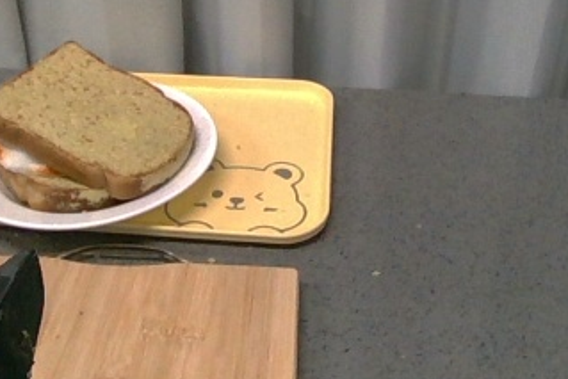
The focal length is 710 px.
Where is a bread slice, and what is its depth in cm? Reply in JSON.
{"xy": [84, 116], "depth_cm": 52.2}
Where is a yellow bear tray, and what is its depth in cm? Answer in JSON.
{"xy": [266, 187], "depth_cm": 56.2}
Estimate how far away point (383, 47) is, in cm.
68.5
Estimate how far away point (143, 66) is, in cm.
71.4
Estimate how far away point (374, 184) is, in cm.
57.0
